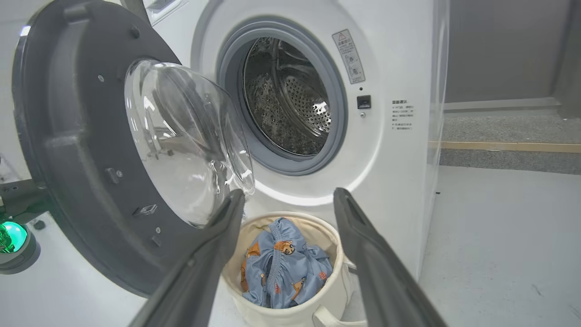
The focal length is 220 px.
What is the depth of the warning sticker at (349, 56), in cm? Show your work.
True size ≈ 8.5 cm
Opposite edges: (339, 31), (360, 82)
Size in the image = √((360 − 339)² + (82 − 31)²) = 55 px
Depth = focal length × true size / size in the image = 220 × 8.5 / 55 = 34.0 cm
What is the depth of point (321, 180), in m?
0.530
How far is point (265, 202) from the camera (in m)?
0.676
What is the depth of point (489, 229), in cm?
63.1
